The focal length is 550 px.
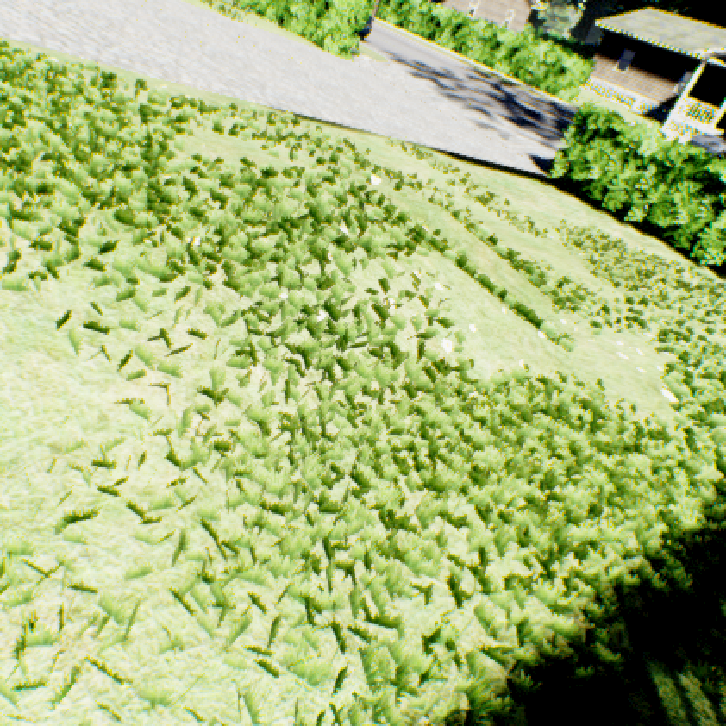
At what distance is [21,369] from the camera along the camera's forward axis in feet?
6.72

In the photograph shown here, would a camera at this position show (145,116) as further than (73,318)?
Yes

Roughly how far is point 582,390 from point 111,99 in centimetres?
445

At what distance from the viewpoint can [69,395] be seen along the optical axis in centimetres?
210

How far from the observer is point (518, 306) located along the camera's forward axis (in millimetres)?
3887

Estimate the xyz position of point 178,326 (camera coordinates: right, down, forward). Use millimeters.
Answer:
(-868, -177, 2526)

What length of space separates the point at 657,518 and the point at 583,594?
89 cm

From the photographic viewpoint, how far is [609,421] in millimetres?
3831

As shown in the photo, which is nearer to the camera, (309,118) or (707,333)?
(707,333)

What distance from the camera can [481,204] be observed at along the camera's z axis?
322 inches

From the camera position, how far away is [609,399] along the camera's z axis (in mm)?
4311

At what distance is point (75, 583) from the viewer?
1.67 metres

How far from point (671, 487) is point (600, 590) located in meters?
1.27

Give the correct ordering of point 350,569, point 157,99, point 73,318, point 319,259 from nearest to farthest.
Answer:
1. point 350,569
2. point 73,318
3. point 319,259
4. point 157,99

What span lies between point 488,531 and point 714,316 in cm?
822

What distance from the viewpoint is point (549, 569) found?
8.23 feet

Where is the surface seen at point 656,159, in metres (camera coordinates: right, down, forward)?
(5.92, -4.18, 11.27)

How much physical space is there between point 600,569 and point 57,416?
239 centimetres

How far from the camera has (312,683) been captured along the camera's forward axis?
5.83 feet

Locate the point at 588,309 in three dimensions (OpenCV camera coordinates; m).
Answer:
(2.43, -0.61, 6.12)

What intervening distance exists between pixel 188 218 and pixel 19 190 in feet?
2.77

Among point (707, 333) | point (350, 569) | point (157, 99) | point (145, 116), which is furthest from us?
point (707, 333)
